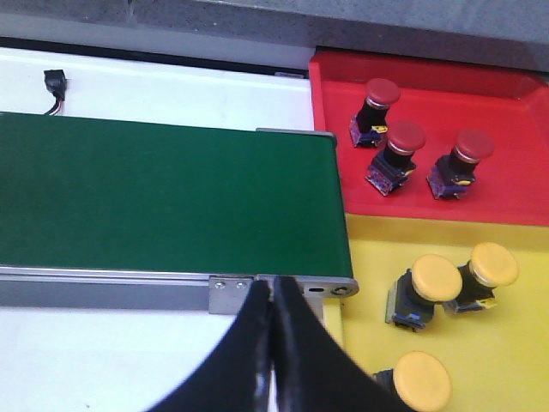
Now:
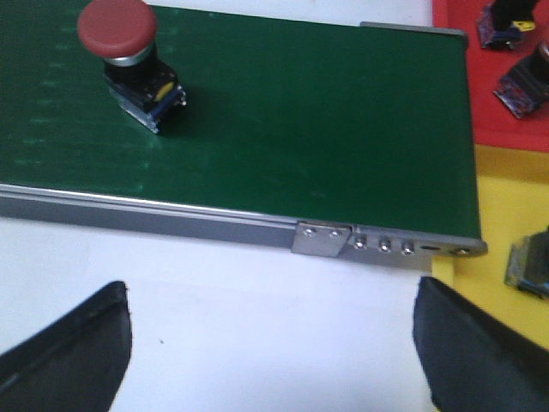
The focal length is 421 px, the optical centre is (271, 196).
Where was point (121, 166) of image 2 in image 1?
[56, 242]
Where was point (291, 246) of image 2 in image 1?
[208, 307]
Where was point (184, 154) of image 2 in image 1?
[113, 229]
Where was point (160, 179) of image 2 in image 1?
[91, 251]
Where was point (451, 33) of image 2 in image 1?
[324, 135]
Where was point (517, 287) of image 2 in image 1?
[394, 323]
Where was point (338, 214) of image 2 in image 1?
[242, 268]
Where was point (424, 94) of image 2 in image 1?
[304, 177]
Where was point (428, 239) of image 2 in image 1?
[312, 281]
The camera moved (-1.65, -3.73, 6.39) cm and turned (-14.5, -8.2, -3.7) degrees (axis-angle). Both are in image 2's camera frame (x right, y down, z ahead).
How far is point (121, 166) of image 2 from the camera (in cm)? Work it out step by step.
Match in image 1: (56, 242)
Lens distortion: small
Without the rotation = (56, 242) rotated by (14.5, 8.2, 3.7) degrees = (127, 124)
Shift in y = 124 - 166 = -42 px
Pixels from centre = 124 - 196 = -72 px
Depth = (focal length * move down - pixels from centre * move ahead) / shift = (421 * (-3.73) - (-72) * 6.39) / (-42) = (-1570.33 - (-460.08)) / (-42) = -1110.25 / (-42) = 26.4 cm
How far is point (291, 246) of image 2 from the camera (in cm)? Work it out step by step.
Match in image 1: (208, 307)
Lens distortion: small
Without the rotation = (208, 307) rotated by (14.5, 8.2, 3.7) degrees = (267, 195)
Shift in y = 195 - 246 = -51 px
Pixels from centre = 195 - 196 = -1 px
Depth = (focal length * move down - pixels from centre * move ahead) / shift = (421 * (-3.73) - (-1) * 6.39) / (-51) = (-1570.33 - (-6.39)) / (-51) = -1563.94 / (-51) = 30.7 cm
